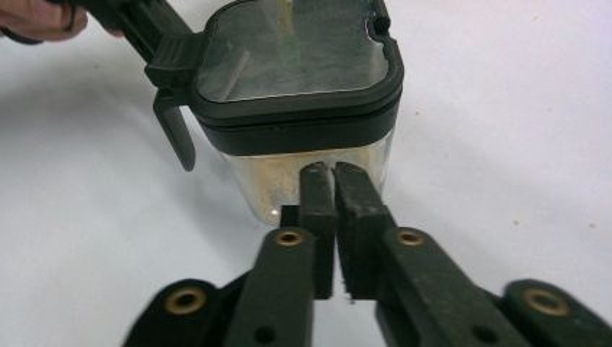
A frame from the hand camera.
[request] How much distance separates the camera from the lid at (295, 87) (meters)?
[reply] It's about 0.096 meters away.
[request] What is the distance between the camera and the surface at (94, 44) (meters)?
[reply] Its depth is about 0.296 meters.
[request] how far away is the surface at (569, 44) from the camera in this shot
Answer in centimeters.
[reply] Its depth is about 22.3 centimeters.
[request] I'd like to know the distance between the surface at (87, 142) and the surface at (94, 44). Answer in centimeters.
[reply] It comes to 13.0 centimeters.
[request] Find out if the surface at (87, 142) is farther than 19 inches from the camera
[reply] No.
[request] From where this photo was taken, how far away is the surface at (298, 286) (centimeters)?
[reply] Around 5.4 centimeters.
